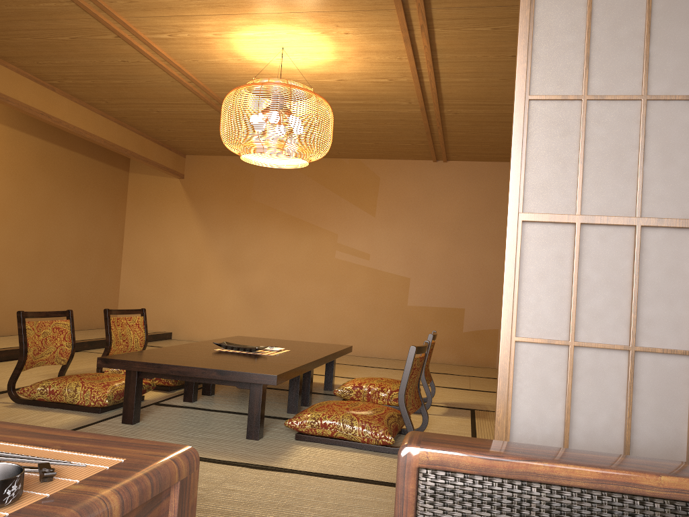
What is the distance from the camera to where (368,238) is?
7545mm

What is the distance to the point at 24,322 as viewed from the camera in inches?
140

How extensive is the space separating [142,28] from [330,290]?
4.17 metres

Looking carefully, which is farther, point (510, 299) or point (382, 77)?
point (382, 77)

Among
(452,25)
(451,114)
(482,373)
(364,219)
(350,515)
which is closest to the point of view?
(350,515)

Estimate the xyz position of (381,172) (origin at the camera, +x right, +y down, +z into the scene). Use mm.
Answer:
(464, -1237, 7553)

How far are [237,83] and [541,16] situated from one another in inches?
123

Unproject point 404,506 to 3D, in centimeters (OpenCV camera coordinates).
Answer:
(10, 42, 105)

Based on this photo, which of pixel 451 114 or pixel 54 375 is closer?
pixel 54 375

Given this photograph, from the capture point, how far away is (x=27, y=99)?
5203 millimetres

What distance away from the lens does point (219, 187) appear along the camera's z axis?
26.2 feet

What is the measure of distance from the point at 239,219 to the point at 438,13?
4.82 metres

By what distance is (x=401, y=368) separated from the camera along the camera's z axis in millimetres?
6520

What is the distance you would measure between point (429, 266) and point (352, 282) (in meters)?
0.98

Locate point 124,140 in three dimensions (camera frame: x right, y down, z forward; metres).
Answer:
(-2.46, -1.46, 6.68)

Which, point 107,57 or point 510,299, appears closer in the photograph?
point 510,299

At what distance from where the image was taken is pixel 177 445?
1.04 meters

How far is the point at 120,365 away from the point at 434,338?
6.92 feet

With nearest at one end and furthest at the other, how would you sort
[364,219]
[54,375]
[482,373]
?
[54,375] < [482,373] < [364,219]

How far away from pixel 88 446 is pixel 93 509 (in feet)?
0.89

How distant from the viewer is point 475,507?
1.03 meters

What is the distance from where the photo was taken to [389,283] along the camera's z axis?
746 cm

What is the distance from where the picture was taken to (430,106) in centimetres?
533
